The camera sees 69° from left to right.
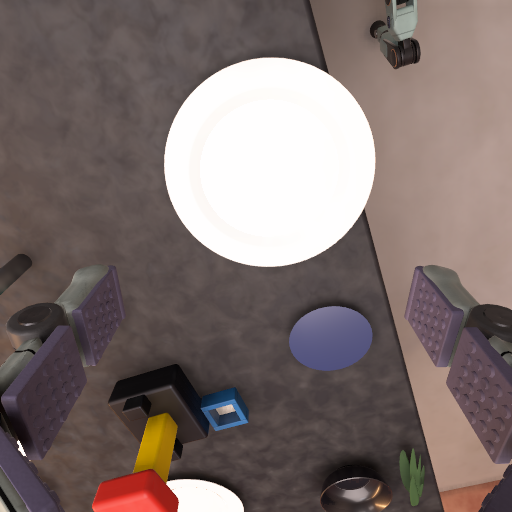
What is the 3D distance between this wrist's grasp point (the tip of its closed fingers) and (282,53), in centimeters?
43.3

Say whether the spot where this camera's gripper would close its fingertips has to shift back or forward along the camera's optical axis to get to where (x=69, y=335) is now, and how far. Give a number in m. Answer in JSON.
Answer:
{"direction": "back", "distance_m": 0.036}

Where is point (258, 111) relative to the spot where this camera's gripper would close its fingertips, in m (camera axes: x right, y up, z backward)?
(0.000, 0.207, -0.364)

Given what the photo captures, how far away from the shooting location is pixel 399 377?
743 millimetres

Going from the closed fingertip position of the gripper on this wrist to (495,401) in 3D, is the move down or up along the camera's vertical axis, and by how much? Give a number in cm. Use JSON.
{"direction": "down", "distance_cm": 2.2}

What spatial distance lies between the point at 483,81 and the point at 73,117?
4.139 feet

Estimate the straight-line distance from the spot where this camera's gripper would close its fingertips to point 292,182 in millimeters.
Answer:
431

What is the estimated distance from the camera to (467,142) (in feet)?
4.258

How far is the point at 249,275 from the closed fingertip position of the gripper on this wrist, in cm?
49.3

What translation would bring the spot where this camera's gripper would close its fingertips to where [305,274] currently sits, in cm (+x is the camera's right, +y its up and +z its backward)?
(8.0, -1.9, -49.1)

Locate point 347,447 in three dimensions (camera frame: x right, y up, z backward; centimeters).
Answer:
(20.7, -43.3, -84.6)

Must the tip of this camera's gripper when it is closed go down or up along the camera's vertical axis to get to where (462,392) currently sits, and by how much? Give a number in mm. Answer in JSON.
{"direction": "down", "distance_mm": 25}

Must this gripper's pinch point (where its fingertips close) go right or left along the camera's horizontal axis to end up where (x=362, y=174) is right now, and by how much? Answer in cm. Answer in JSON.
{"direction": "right", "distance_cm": 14.9}

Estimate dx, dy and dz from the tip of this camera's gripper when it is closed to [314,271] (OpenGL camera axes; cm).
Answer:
(9.5, -1.3, -48.8)

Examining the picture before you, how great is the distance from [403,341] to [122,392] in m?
1.384

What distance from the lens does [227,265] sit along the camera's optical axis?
0.622 metres

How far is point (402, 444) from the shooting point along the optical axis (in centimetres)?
84.0

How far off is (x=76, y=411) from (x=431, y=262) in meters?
1.351

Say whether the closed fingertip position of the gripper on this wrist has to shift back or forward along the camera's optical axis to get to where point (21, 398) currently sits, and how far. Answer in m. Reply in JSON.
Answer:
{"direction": "back", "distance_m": 0.056}

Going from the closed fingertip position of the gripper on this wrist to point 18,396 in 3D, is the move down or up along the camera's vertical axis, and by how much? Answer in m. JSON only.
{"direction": "down", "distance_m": 0.018}
